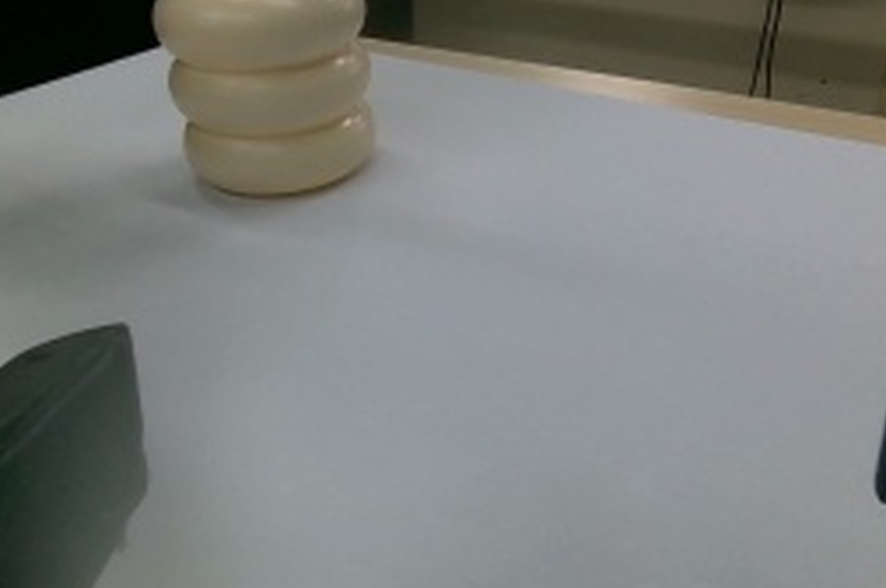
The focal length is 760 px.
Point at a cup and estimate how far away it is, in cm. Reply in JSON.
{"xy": [267, 75], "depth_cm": 35.3}
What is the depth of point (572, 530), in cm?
20.6
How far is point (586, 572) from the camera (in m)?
0.194
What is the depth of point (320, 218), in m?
0.366
